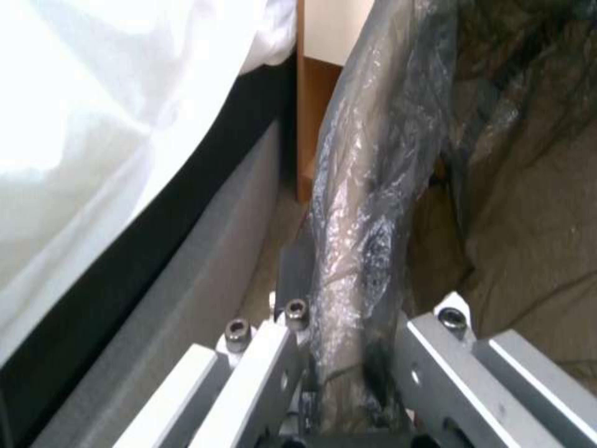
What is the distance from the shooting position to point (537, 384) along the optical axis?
0.072 m

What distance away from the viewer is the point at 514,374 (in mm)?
77

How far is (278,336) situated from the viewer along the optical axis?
3.62 inches

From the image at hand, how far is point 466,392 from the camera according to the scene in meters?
0.071

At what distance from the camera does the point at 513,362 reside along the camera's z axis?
3.05 inches

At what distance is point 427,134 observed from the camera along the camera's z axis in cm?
11.4

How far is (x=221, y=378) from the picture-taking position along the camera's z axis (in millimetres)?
90

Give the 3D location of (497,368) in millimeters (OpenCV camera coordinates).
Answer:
(54, 29, 81)

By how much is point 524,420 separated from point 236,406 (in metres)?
0.064

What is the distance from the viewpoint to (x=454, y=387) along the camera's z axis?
2.91 inches

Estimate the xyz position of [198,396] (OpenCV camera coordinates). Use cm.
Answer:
(-2.6, 3.4, 7.9)

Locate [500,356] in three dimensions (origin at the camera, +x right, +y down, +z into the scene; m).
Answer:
(0.054, 0.026, 0.080)

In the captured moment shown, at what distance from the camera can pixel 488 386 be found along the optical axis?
0.072 m
